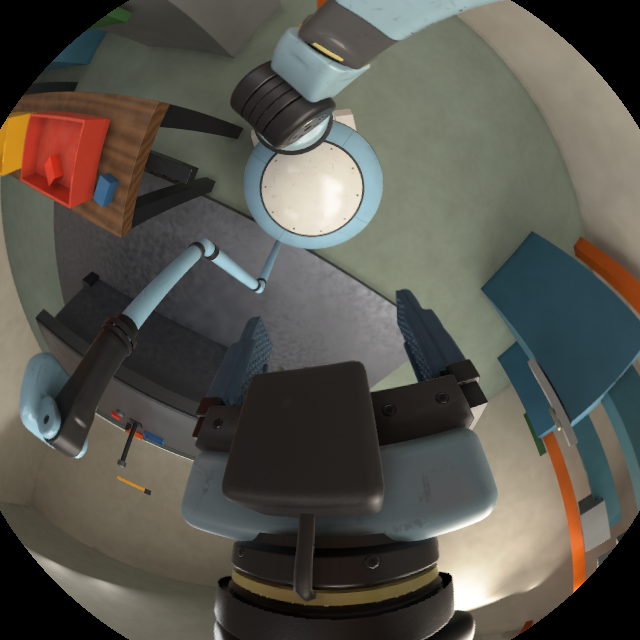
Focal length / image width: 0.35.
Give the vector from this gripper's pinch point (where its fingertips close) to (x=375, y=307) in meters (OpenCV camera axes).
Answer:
(0.419, -0.096, 1.529)

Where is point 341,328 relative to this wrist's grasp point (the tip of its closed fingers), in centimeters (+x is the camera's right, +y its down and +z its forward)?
(16.8, 6.9, 166.2)

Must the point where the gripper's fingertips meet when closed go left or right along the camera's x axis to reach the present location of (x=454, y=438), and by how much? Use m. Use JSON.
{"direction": "right", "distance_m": 0.030}

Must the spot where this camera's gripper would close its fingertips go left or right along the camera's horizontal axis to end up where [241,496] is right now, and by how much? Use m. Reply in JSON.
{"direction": "left", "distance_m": 0.022}

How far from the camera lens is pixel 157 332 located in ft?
5.161

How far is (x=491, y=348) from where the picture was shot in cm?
214.5

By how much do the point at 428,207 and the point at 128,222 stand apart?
160.2 cm

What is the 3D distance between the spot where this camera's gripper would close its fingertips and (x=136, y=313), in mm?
247

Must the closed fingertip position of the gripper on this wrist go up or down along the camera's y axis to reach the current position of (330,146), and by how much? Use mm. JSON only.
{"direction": "up", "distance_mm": 486}

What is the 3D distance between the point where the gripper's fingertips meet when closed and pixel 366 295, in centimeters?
150.8

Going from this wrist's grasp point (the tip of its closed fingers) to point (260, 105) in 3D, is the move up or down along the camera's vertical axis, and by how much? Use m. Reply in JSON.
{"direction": "up", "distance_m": 0.312}

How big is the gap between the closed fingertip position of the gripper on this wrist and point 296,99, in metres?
0.323

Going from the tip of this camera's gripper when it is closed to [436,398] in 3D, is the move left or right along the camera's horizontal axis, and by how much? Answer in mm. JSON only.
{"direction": "right", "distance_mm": 30}

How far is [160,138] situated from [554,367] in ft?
9.573

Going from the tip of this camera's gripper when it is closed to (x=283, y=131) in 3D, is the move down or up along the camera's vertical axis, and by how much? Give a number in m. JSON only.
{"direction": "up", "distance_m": 0.276}

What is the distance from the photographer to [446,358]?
0.278 feet

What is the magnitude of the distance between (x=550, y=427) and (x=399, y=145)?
2.930m

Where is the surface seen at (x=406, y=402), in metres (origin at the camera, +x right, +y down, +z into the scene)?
(0.027, 0.026, 0.064)

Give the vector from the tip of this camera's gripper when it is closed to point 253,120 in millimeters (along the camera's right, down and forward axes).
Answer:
(-111, -311, 83)

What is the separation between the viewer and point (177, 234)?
1.263 metres
